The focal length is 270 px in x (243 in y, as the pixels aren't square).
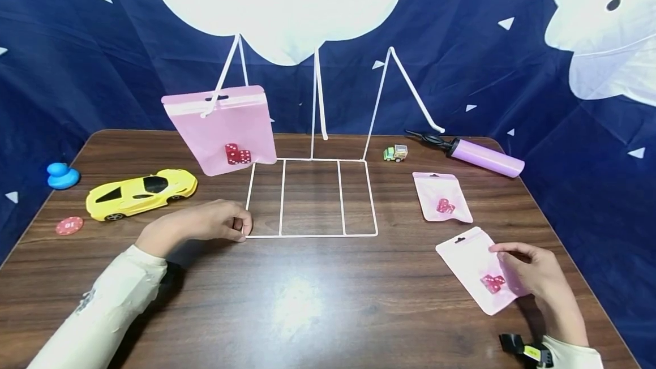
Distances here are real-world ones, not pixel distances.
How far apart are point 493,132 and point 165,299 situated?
84.3cm

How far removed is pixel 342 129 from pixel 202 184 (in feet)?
1.164

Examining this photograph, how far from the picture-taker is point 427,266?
0.488m

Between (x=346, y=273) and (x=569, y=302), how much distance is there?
0.329m

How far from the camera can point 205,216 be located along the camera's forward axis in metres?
0.402

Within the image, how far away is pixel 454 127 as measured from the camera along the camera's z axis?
0.695 metres

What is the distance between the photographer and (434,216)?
1.778 feet

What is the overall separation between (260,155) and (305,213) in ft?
0.627

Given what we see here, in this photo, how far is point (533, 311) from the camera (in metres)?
0.447

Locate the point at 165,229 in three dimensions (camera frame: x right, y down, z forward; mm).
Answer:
(-220, 67, 368)

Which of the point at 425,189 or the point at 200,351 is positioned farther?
the point at 425,189

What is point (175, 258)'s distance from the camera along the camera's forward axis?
468 mm

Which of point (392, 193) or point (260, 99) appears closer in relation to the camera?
point (260, 99)

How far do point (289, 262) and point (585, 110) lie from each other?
633mm

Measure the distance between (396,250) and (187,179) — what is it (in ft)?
1.425

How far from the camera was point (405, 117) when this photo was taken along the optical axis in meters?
0.653

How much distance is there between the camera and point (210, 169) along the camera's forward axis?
373 mm

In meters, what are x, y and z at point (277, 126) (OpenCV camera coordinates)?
(-0.123, -0.157, 0.655)

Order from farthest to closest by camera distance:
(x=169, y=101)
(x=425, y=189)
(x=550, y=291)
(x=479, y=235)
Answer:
(x=425, y=189)
(x=479, y=235)
(x=550, y=291)
(x=169, y=101)

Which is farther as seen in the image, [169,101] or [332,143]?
[332,143]

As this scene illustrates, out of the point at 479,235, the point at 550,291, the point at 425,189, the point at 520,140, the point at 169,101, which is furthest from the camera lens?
the point at 520,140

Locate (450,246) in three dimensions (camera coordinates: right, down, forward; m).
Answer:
(0.238, 0.134, 0.507)

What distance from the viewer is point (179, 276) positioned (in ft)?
1.450
